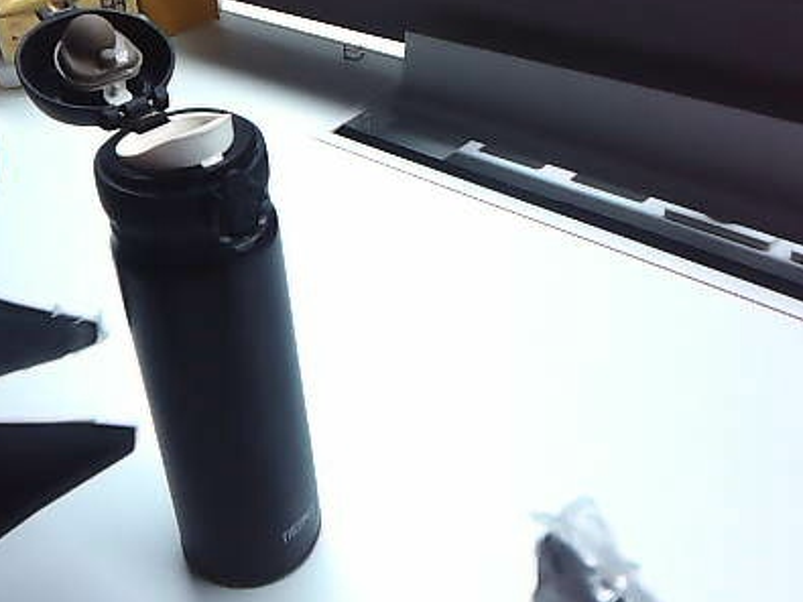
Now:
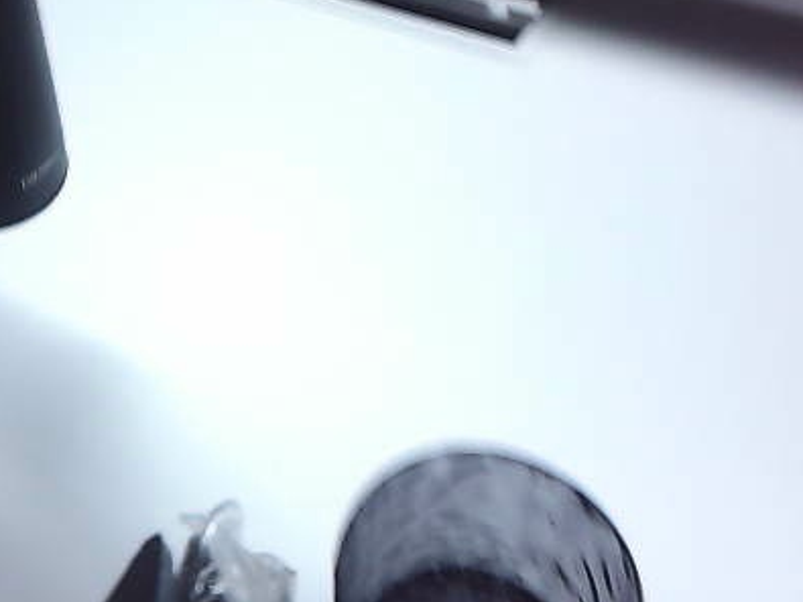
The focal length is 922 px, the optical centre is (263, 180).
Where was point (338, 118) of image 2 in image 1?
[620, 381]
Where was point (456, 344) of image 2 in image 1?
out of view
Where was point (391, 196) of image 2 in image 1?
[692, 488]
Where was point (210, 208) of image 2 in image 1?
[475, 472]
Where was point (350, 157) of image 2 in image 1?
[638, 431]
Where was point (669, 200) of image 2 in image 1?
out of view
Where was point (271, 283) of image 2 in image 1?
hidden
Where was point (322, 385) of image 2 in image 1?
out of view
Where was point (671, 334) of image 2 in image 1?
out of view
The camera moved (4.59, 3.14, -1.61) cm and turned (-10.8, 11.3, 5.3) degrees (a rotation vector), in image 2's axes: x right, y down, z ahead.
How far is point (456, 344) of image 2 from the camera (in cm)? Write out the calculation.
Match in image 1: out of view, so can't triangulate
Depth by eye ≈ 40.1 cm
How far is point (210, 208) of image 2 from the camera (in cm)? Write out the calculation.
Match in image 1: (475, 472)
Lens distortion: small
With the camera's turn undone = (475, 472) rotated by (10.8, -11.3, -5.3) degrees = (301, 273)
Parallax in x = 301 - 210 = 91 px
Pixels from centre = 301 - 263 = 38 px
Depth = (focal length × move right - pixels from centre × move ahead) / parallax = (922 × 4.59 - 38 × (-1.61)) / 91 = (4231.98 - (-61.18)) / 91 = 4293.16 / 91 = 47.2 cm
